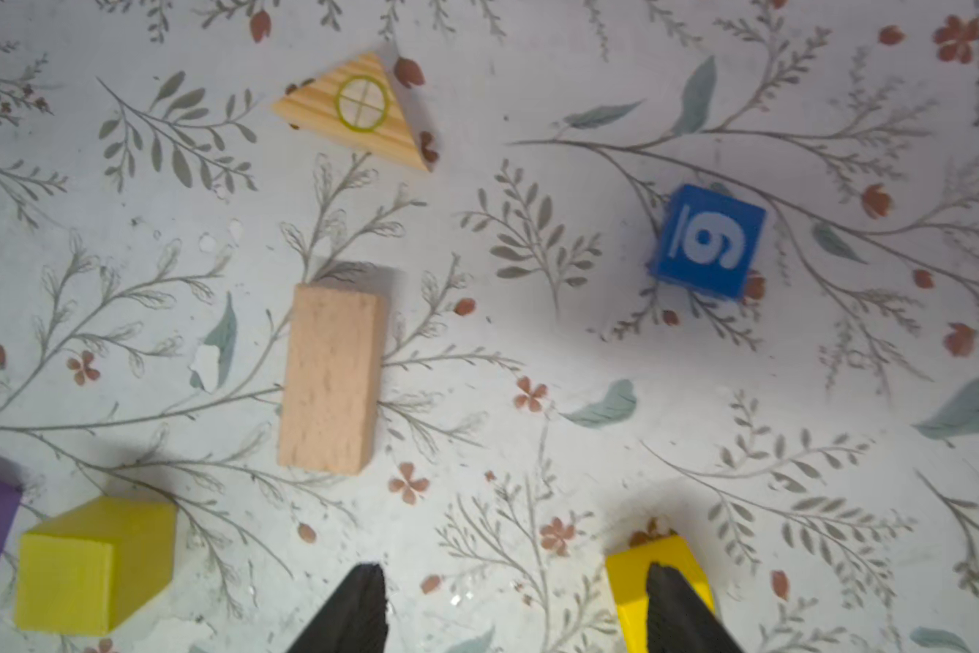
- Depth estimate for the blue cube, please. Report lengths in cm. Roughly is fine. Leave out the unit.
= 16
- Compute the depth of the glossy yellow block at (98, 556) in camera coordinates. Report lengths in cm. Roughly is fine. Leave out the unit.
= 15
- I need the distance between the fingertips and the wooden triangle. Report lengths in cm. Roughly is fine. Leave out the unit.
= 15
- In which lateral direction, left or right, does the plain tan block at (337, 318) sit relative to the gripper?
= left
- How far ahead of your fingertips is the plain tan block at (337, 318), counting only the way the gripper faces, in cm? Roughly is fine. Leave out the unit.
= 9
- Across and up/down, how far is the blue cube from where the TCP is pointing, in cm? Roughly is fine. Leave out the unit. Count right and up as positive.
= (7, 3)
- L/R offset to the glossy yellow block at (98, 556) from the tips, in cm? Roughly is fine. Leave out the unit. Use signs: + is right.
= -13
